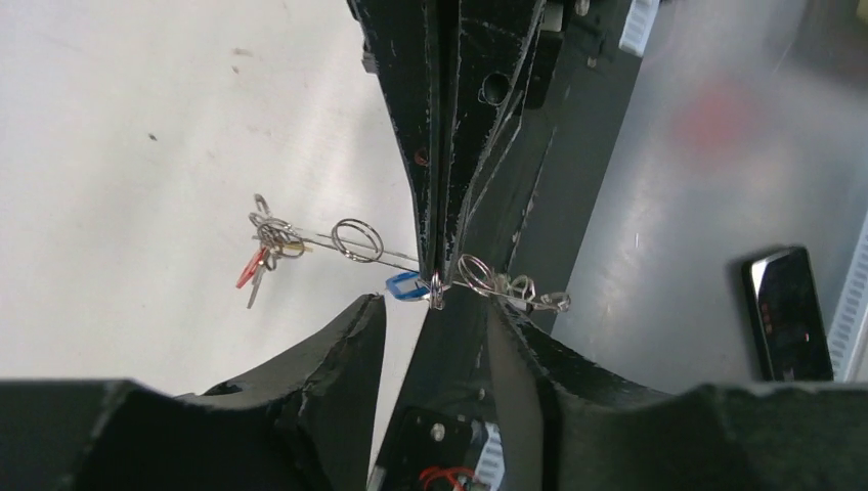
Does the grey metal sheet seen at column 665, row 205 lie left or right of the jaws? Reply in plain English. To reach the grey metal sheet seen at column 665, row 205, the hand has to go right.
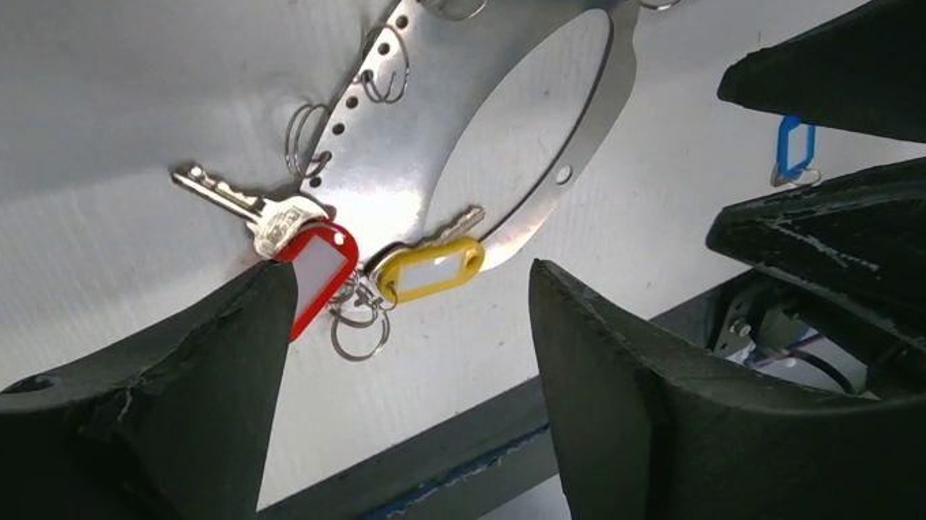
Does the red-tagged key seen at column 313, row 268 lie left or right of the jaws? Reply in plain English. To reach the red-tagged key seen at column 313, row 268, the hand has to go left.
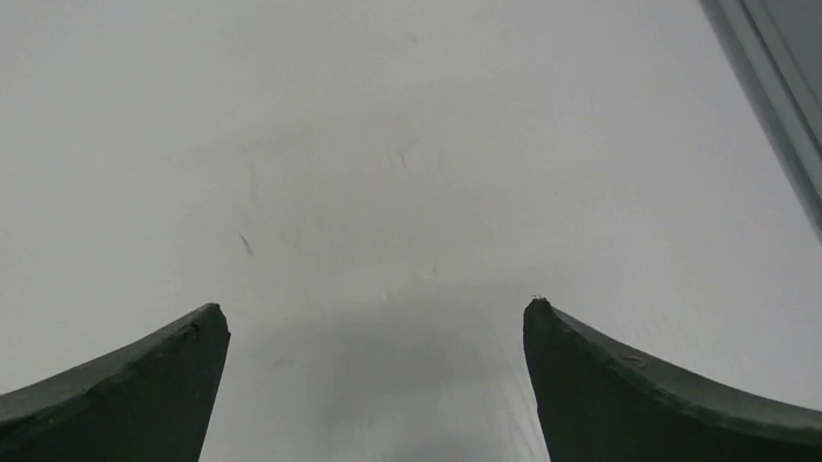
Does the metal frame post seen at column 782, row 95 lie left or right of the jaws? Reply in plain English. To reach the metal frame post seen at column 782, row 95, the hand has to go right.
